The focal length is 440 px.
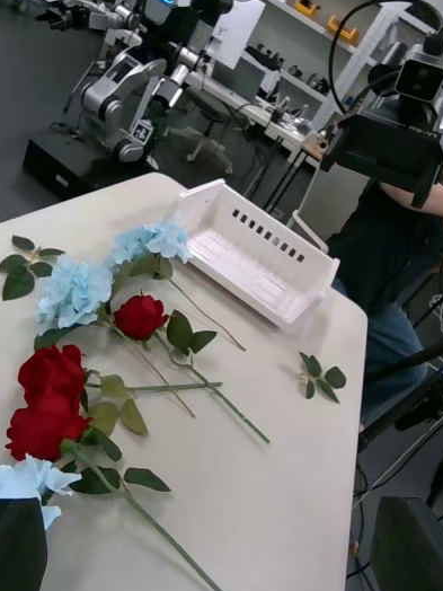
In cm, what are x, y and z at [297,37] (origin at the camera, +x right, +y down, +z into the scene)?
(86.2, -294.9, 500.3)

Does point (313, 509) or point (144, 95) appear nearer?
point (313, 509)

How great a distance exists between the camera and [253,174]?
4.105 meters

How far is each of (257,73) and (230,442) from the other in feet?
9.738

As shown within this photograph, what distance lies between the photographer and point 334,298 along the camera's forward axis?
119.6cm

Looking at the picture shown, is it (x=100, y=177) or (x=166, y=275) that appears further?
(x=100, y=177)

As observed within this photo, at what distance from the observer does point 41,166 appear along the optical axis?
7.673ft

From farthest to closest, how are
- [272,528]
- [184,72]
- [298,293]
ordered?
[184,72], [298,293], [272,528]

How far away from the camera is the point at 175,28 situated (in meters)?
2.065

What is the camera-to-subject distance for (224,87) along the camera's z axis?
307.7cm

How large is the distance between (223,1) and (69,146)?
43.62 inches

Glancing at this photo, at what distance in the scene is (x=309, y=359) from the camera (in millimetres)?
884

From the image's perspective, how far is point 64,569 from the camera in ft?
1.363

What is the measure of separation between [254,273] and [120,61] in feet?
5.394

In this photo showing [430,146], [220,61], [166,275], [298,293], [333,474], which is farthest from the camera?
[220,61]

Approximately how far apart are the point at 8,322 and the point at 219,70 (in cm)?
294.5

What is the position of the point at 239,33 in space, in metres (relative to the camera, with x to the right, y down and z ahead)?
(0.116, -1.696, 2.821)

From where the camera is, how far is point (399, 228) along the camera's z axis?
146.8 cm

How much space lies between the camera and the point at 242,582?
0.491m

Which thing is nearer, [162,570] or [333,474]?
[162,570]

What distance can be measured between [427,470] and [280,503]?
1867 millimetres

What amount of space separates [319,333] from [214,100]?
3133mm

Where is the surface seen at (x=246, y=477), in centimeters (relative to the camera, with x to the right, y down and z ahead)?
(3.3, 24.7, 60.2)
